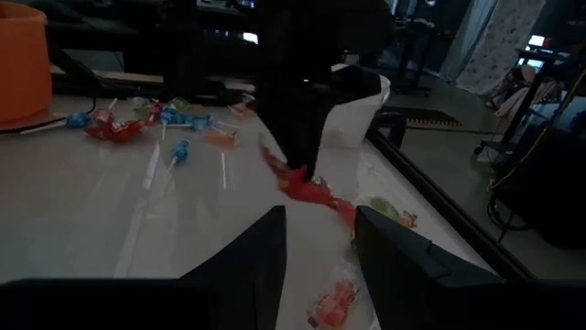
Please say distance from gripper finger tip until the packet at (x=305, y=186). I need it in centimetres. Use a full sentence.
The Euclidean distance from the gripper fingertips to the packet at (x=305, y=186) is 13.6 cm.
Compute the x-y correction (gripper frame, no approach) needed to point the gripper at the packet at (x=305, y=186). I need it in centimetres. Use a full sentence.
The in-plane displacement from the gripper axis to the packet at (x=305, y=186) amounts to 0.3 cm to the left and 4.6 cm down.
